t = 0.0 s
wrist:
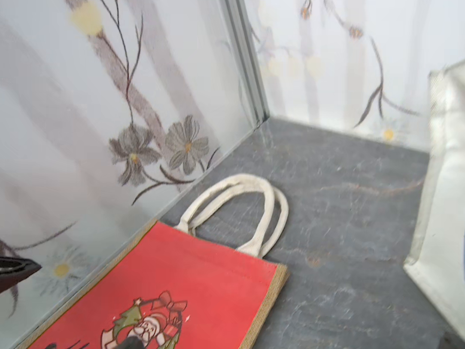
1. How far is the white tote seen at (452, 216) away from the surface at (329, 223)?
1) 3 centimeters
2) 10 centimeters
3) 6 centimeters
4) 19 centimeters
4
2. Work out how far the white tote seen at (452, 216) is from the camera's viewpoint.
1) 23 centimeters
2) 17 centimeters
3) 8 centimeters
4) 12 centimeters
1
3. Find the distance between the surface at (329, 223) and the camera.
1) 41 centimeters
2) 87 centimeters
1
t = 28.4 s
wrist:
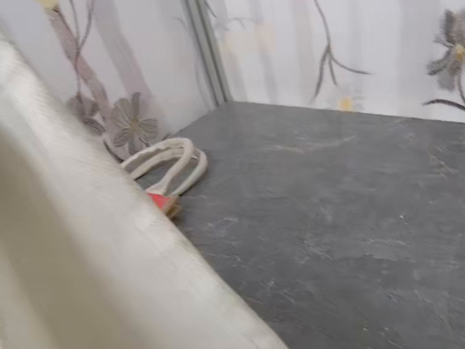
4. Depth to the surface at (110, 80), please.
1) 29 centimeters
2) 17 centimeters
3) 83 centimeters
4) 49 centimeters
3
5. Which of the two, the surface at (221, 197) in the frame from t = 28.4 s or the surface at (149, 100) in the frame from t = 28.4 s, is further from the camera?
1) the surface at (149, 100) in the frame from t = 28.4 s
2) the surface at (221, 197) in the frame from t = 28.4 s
1
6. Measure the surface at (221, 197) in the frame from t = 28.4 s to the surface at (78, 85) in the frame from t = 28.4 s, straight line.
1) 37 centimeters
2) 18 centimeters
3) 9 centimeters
1
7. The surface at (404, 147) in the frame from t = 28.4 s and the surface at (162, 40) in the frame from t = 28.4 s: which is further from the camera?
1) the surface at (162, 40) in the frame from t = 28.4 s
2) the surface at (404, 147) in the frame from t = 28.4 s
1
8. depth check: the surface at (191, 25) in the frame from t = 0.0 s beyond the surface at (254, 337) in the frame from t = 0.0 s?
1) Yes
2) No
1
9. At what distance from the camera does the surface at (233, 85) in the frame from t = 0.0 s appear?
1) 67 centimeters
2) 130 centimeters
1
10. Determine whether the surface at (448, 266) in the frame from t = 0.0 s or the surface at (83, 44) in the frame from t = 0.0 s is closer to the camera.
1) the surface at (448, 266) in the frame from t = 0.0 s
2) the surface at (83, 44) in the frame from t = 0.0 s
1
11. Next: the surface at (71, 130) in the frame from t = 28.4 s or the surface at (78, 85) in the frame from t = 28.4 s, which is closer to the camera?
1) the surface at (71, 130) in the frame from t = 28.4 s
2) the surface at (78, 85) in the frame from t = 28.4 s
1
